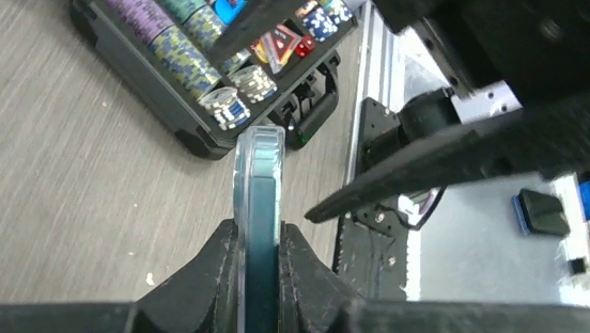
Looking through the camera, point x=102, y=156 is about 41.1 cm away.
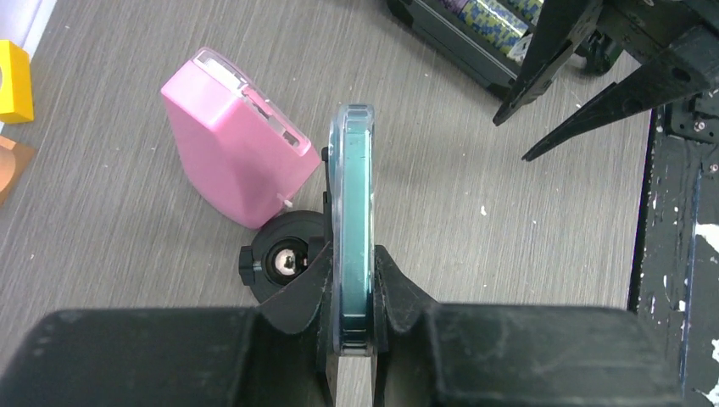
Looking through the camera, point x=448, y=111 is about 42.8 cm away.
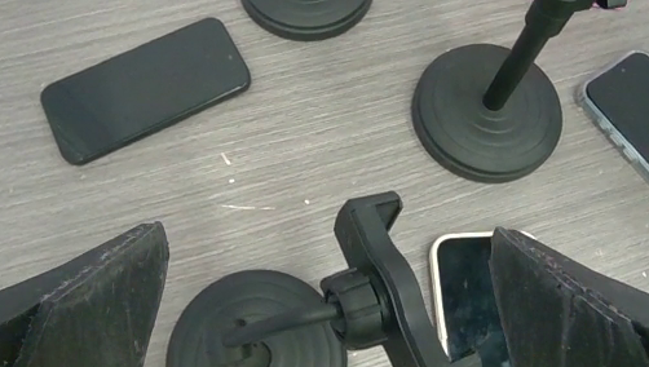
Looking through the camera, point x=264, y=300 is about 35.9 cm away.
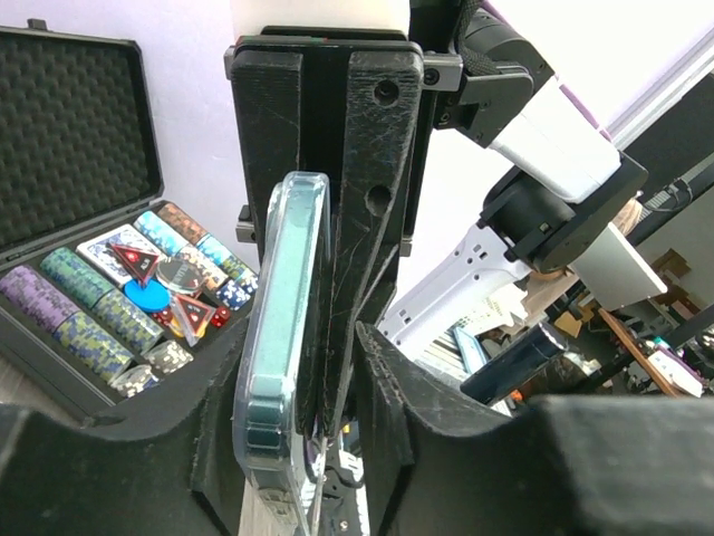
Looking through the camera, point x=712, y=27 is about 70.3 cm away.
